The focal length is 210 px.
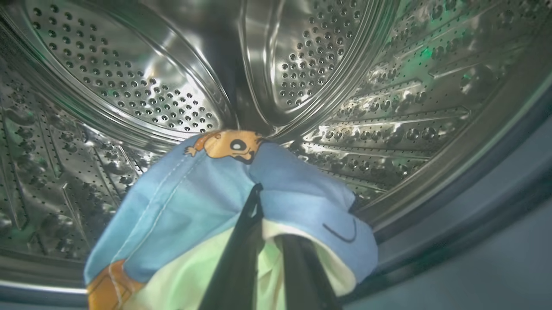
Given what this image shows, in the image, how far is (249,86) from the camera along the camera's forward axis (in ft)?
1.048

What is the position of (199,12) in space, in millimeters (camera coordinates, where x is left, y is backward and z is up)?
(90, -246, 183)

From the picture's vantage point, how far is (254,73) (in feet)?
1.012

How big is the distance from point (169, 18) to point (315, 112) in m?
0.238

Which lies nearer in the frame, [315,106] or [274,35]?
[274,35]

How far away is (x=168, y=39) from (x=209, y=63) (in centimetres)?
5.6

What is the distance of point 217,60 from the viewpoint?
11.41 inches

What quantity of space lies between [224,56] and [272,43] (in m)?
0.068

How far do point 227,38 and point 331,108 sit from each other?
182 mm

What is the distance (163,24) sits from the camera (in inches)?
9.97

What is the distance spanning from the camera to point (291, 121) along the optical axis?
0.372 m

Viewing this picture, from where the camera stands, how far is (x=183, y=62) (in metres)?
0.293

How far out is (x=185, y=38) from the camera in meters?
0.268

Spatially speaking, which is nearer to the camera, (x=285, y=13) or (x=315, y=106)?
(x=285, y=13)

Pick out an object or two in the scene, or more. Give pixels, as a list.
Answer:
- clothes [194,202]

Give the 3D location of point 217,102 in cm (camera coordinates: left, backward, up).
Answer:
(9.2, -33.8, 10.2)

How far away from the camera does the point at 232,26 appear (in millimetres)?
263
